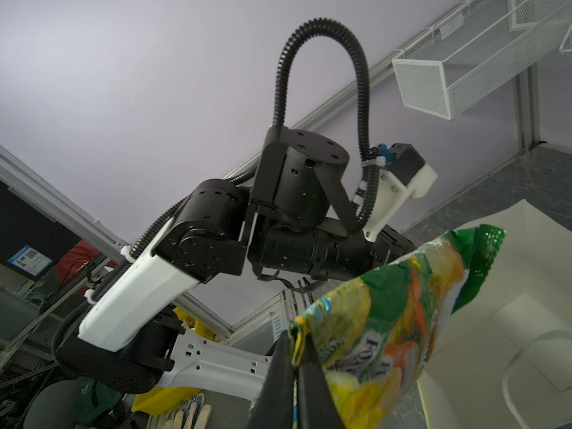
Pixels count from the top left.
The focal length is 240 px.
How much farther from the camera is the spot at [124, 134] than the spot at [123, 371]? Reply in plain English.
Subtracting the depth of the spot at [123, 371] from that of the spot at [124, 134] gives 18.7 cm.
How much farther from the viewer is the spot at [505, 162] than the spot at [144, 137]? Reply in plain English.
Depth-wise, the spot at [505, 162] exceeds the spot at [144, 137] by 12.0 cm.
distance from camera to the spot at [52, 245]? Reply in plain English.
The spot at [52, 245] appears at a camera distance of 62.4 cm.
